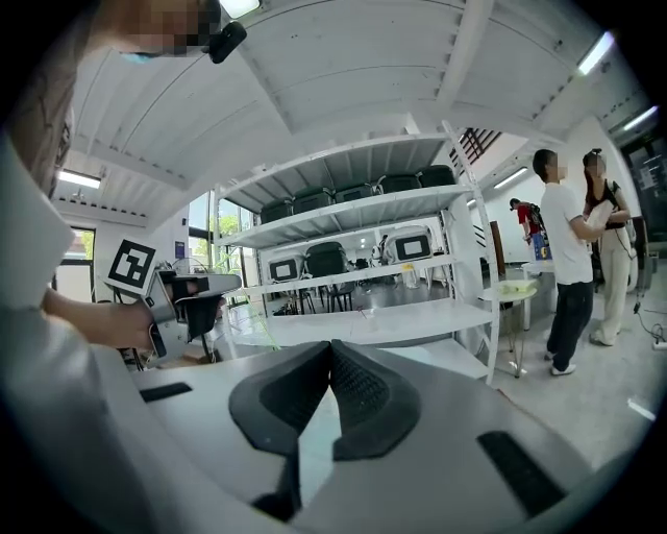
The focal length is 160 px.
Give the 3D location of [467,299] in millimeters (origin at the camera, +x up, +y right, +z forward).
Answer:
(-326, 1212, 1146)

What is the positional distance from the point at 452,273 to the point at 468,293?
245 mm

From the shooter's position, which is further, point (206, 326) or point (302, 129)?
point (302, 129)

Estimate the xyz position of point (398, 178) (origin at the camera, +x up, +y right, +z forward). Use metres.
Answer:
(0.589, 0.453, 0.964)

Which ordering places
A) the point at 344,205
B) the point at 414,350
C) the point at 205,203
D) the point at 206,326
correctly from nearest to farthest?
the point at 206,326, the point at 414,350, the point at 344,205, the point at 205,203

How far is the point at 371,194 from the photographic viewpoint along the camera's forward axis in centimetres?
104.3

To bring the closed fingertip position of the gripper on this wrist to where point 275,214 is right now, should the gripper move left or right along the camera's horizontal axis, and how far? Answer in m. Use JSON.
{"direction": "left", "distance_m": 0.439}

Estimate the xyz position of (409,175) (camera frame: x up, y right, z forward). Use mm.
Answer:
(623, 536, 962)

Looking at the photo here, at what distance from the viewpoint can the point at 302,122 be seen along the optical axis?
5.067 feet

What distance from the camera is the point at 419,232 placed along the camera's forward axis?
39.73 inches

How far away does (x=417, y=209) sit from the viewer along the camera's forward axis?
118.2 cm

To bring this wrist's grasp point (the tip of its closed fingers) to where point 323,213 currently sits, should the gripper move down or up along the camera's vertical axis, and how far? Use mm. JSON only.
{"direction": "up", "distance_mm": 367}

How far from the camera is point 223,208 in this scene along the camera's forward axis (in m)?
5.173

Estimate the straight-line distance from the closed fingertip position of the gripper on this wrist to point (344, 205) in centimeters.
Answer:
91.2

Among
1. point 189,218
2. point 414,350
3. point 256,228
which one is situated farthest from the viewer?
point 189,218

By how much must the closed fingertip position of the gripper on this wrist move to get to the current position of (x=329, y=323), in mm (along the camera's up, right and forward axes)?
(-435, -20, 1121)

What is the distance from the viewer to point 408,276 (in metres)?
4.395

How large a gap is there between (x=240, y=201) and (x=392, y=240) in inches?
57.82

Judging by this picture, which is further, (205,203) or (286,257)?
(205,203)

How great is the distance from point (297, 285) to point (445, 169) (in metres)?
1.340

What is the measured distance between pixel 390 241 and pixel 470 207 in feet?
17.432

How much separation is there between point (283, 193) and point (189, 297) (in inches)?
59.27

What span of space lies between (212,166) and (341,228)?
2.244 m

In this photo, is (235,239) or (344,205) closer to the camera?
(344,205)

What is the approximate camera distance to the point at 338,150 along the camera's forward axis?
3.093ft

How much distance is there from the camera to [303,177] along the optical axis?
48.81 inches

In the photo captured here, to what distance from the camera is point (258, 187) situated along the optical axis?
1.233m
